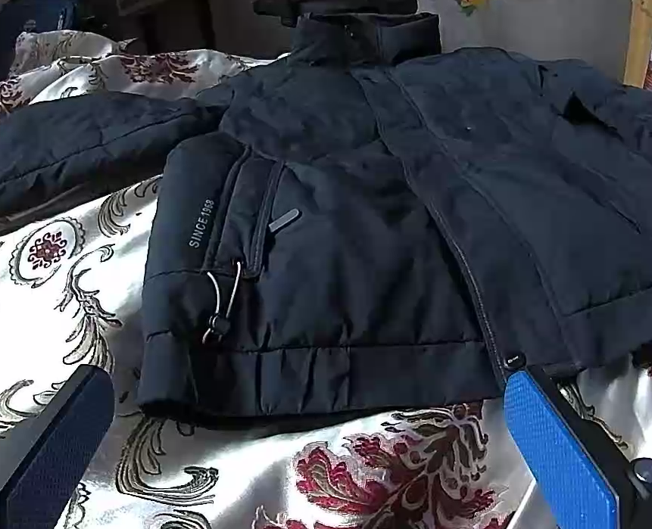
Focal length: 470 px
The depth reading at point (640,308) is 10.7in.
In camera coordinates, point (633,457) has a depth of 9.0in.
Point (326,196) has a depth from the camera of 13.3in.
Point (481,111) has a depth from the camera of 21.1in.
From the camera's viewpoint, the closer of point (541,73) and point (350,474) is point (350,474).
